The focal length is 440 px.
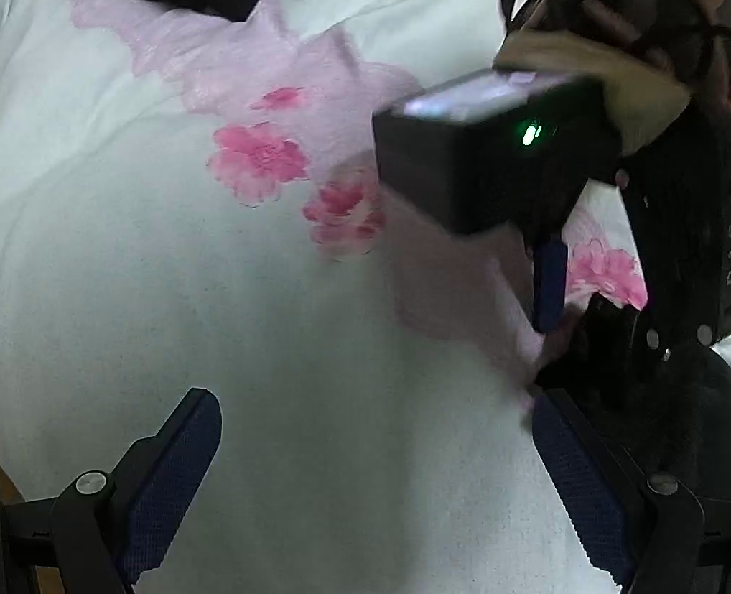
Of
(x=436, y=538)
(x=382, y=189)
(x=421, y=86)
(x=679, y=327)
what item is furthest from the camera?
(x=421, y=86)

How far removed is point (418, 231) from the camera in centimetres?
20.4

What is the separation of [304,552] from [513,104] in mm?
155

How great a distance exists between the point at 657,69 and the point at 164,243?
18.0cm

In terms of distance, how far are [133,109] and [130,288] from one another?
110mm

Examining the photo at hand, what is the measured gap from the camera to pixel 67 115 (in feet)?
0.602

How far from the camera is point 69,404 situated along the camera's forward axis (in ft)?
0.426

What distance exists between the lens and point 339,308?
0.567 ft

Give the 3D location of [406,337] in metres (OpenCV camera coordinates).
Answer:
(0.017, 0.017, 0.181)

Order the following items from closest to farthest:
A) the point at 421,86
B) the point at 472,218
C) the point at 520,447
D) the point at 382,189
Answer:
the point at 472,218 → the point at 520,447 → the point at 382,189 → the point at 421,86

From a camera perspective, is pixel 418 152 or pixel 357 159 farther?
pixel 357 159

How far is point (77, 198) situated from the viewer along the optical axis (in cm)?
15.7

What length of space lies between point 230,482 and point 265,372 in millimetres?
41

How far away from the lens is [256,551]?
0.433ft

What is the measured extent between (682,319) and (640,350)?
37 mm

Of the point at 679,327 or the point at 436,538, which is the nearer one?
the point at 679,327

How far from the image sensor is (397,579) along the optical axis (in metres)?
0.140

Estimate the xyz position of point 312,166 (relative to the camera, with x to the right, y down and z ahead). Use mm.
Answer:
(-25, -59, 195)

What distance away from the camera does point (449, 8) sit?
0.945ft

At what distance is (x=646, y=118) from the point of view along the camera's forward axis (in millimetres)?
102

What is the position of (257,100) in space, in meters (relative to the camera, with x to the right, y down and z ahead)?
(-0.056, -0.100, 0.207)

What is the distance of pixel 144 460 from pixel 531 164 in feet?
0.381
